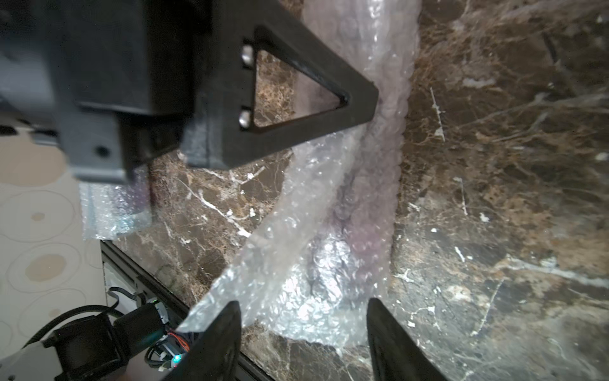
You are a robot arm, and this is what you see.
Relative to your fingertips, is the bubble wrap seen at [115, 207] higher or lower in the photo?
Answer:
higher
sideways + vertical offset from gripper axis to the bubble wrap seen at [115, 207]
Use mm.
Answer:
290 mm to the left and 80 mm down
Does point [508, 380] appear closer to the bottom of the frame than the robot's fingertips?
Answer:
yes
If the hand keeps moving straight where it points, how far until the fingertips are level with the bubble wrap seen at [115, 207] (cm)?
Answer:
21.5 cm
